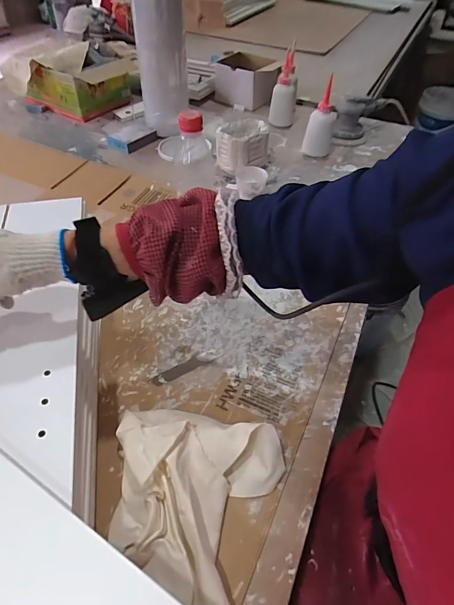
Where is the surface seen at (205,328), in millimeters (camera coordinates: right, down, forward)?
(-31, 37, 547)

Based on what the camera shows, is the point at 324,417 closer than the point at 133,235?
No

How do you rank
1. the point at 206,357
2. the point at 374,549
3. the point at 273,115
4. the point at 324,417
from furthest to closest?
the point at 273,115 → the point at 206,357 → the point at 324,417 → the point at 374,549

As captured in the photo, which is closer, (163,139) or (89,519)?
(89,519)

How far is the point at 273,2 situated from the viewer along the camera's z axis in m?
2.15

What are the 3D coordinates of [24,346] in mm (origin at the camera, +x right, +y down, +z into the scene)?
(-213, 46, 400)

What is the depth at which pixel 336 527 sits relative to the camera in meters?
0.41

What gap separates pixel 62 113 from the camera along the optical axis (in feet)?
3.28

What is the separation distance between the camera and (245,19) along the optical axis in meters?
1.85

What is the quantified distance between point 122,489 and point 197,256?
0.830 ft

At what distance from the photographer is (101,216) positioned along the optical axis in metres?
0.69

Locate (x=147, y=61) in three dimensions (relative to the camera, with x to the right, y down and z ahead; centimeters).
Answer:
(-17.4, -52.8, 83.2)

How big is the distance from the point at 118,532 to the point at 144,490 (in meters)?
0.06

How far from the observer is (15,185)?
0.74 m

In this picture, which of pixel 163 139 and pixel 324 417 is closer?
pixel 324 417

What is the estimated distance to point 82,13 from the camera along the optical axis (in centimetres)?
128.7

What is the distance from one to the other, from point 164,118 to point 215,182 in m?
0.23

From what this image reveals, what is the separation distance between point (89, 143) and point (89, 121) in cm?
10.3

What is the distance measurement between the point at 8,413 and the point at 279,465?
0.27 m

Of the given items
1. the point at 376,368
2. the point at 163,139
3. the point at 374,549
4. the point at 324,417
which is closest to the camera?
the point at 374,549

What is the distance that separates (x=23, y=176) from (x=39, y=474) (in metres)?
0.67

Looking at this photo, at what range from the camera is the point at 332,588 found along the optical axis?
0.38m

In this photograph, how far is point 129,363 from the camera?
19.79 inches
